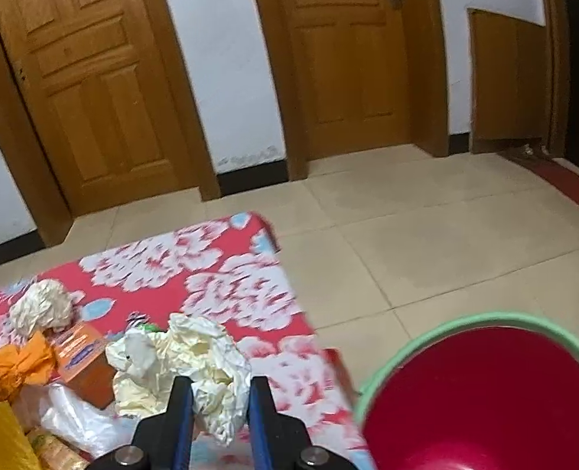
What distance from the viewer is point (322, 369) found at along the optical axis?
0.240m

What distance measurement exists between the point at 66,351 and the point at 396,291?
40.26 inches

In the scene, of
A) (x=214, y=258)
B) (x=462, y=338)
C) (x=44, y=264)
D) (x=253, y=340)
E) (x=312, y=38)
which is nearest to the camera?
(x=253, y=340)

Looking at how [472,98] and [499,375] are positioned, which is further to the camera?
[472,98]

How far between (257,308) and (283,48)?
1.536m

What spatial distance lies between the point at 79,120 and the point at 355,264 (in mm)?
1545

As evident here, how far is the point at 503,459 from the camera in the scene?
333 mm

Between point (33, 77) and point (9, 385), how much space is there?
193.3 centimetres

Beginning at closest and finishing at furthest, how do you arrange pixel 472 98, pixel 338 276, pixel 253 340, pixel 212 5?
1. pixel 253 340
2. pixel 338 276
3. pixel 212 5
4. pixel 472 98

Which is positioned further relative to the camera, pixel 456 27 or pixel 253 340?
pixel 456 27

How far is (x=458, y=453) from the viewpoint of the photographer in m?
0.377

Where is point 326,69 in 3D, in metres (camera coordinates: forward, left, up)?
(1.821, -0.231, 0.894)

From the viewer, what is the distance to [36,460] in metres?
0.148

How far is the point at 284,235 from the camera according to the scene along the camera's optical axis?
1431mm

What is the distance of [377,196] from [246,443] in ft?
5.022

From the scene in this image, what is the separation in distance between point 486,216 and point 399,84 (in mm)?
988

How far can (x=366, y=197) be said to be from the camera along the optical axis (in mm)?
1628

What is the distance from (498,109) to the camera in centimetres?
188.4

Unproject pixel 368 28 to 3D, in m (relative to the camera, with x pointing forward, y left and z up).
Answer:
(1.759, -0.489, 1.157)

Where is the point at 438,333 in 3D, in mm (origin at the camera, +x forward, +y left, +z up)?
(294, -135, -80)

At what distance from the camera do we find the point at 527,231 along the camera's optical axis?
4.294 feet

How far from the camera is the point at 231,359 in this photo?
128 millimetres

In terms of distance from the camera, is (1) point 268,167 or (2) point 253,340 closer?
(2) point 253,340
